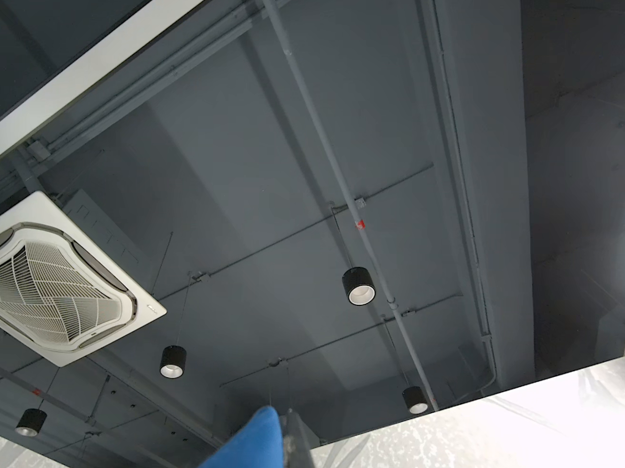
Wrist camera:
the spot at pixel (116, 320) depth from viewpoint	1.88 m
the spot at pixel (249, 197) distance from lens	2.54 m
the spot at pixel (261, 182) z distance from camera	2.48 m
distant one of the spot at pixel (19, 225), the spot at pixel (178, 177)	the spot at pixel (178, 177)
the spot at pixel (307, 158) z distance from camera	2.44 m
